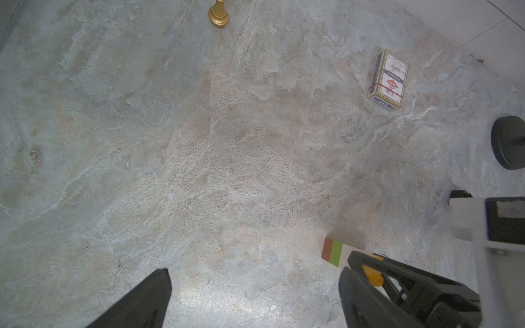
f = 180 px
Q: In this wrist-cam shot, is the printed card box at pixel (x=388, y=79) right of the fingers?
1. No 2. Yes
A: 2.
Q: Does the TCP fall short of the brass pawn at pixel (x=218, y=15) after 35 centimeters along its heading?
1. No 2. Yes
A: 1.
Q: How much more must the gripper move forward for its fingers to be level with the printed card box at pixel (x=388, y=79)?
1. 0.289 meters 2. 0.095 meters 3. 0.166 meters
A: 1.
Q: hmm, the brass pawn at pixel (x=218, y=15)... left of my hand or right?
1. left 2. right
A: 1.
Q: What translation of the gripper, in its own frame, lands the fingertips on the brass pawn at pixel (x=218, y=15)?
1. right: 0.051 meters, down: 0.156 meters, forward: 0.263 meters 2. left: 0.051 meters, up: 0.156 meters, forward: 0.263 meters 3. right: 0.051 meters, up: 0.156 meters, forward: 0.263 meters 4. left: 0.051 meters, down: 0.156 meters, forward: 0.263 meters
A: 2.
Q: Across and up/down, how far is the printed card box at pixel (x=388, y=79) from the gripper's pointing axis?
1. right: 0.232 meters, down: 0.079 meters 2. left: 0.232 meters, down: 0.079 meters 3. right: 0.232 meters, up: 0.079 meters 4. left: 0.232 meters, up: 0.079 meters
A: 3.
